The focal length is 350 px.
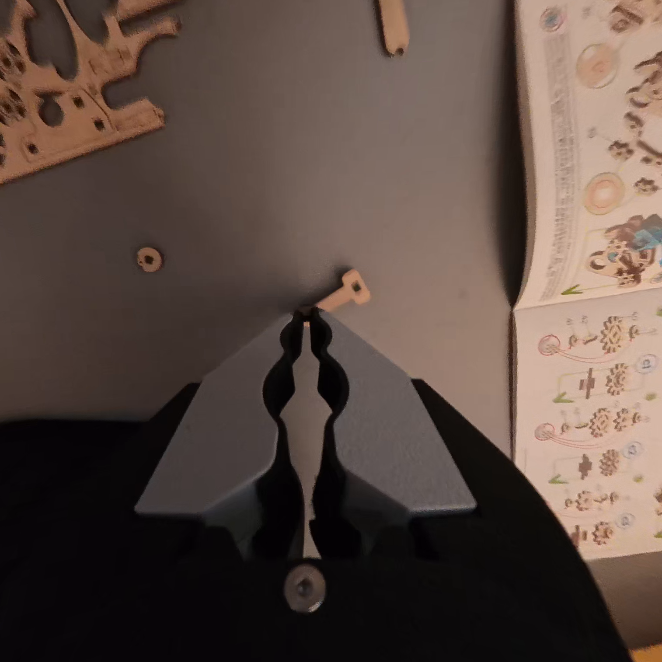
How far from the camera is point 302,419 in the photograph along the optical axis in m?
0.177

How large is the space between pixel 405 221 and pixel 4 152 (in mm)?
167

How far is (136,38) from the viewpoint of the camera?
0.427ft

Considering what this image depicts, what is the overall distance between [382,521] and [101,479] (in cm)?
5.6

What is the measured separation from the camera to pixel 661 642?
0.227 metres

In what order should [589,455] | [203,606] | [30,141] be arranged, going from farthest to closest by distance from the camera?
[589,455], [30,141], [203,606]

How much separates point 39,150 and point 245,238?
8.7 cm

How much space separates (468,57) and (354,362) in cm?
13.0

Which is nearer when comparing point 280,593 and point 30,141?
point 280,593

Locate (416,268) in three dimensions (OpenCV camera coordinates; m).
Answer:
(0.038, -0.028, 0.162)

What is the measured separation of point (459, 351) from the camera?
17.3cm

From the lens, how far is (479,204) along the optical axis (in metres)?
0.157

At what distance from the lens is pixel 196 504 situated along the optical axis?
6.3 cm

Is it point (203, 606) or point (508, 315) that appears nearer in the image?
point (203, 606)

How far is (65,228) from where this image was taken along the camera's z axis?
14.7cm

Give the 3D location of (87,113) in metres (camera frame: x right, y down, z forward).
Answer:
(-0.096, -0.085, 0.135)

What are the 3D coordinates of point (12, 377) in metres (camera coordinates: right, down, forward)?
(-0.155, 0.023, 0.161)

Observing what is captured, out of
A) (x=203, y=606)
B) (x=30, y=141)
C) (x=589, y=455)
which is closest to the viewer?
(x=203, y=606)

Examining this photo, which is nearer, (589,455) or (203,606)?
(203,606)

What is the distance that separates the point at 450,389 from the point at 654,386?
0.099 metres

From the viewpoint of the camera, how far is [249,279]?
158 mm

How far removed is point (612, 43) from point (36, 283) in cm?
24.8

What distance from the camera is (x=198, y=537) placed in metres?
0.058
